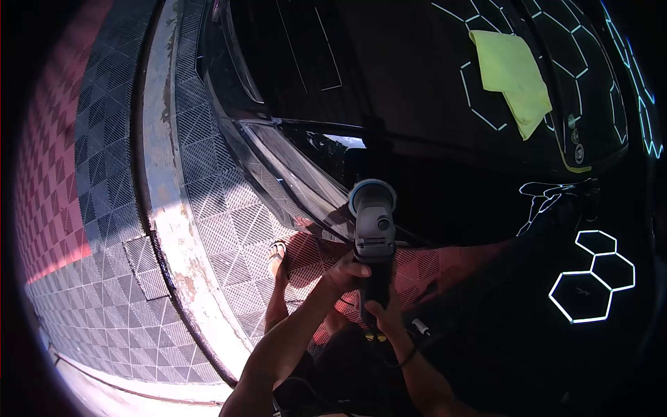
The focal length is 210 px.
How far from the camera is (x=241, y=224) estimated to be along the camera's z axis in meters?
1.01

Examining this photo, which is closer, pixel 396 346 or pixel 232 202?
pixel 396 346

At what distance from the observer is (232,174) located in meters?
0.96

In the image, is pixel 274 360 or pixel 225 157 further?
pixel 225 157

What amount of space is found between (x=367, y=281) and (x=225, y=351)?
1.38m

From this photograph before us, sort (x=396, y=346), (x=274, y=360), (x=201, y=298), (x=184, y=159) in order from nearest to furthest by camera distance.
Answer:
(x=274, y=360) < (x=396, y=346) < (x=184, y=159) < (x=201, y=298)

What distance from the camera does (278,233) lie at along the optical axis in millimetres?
1052

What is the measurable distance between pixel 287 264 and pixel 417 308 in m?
0.98

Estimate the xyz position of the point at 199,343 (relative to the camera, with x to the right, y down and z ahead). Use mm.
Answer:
(-1030, 975, 1024)

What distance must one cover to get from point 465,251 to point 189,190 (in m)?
1.94

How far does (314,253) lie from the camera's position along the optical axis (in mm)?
1123

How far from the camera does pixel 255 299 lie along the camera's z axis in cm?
105.6

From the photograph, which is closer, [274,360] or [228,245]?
[274,360]

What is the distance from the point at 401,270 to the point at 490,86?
1.19 meters

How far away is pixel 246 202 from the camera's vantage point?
999 millimetres

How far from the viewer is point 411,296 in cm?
133.2

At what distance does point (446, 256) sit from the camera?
4.652 feet

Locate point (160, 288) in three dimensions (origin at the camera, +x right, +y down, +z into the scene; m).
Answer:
(-1.115, 0.495, 0.869)

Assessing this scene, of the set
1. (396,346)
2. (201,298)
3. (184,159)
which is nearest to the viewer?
(396,346)

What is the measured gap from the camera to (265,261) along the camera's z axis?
1036 mm

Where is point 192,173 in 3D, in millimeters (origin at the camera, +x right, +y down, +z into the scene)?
(-782, -176, 894)

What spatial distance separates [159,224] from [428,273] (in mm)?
1760

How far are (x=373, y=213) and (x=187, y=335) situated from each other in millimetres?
1531
